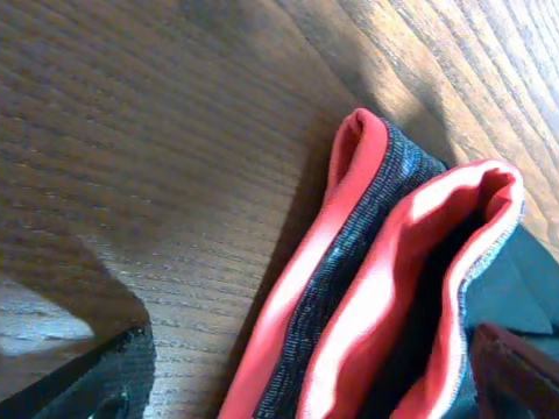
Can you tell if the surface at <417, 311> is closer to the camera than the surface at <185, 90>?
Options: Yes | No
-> No
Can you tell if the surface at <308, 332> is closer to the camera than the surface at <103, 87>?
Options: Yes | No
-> No
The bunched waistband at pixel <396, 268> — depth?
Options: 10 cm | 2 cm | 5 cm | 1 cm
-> 10 cm
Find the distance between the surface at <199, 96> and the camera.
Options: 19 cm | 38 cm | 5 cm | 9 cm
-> 9 cm
